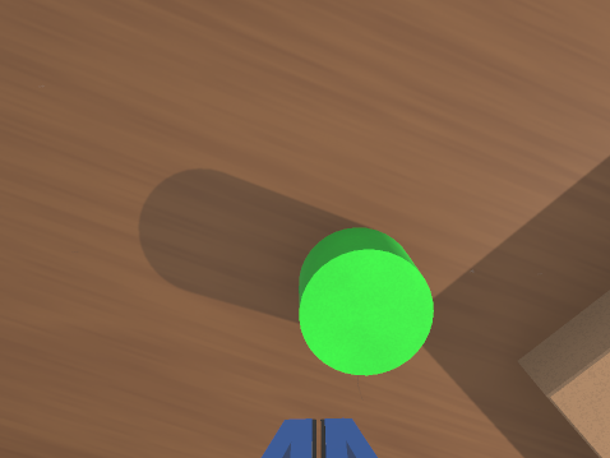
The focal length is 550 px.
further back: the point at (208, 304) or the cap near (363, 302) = The point at (208, 304)
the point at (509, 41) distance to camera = 19.1 centimeters
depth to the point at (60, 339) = 21.5 centimeters
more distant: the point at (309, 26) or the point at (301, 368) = The point at (301, 368)
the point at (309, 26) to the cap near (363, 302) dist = 9.5 centimeters
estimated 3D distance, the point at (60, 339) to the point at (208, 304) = 5.9 centimeters
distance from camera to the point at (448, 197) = 20.4 centimeters
